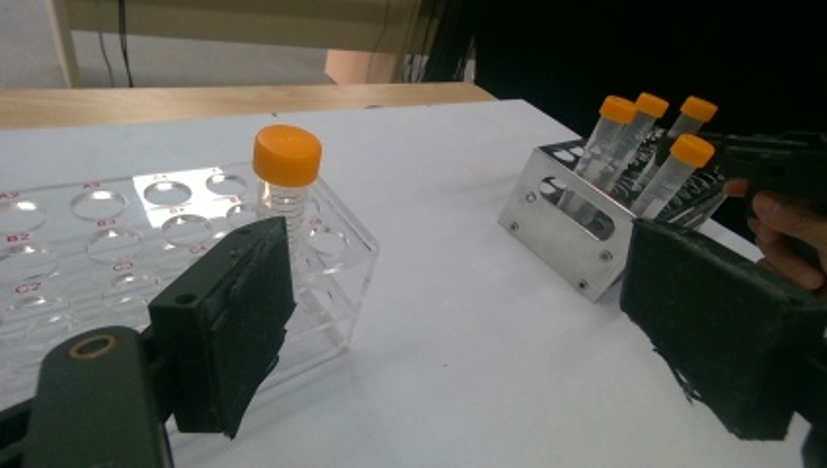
width of the orange cap at (287, 147) in scene: 0.02 m
camera depth of the orange cap at (287, 147): 0.13 m
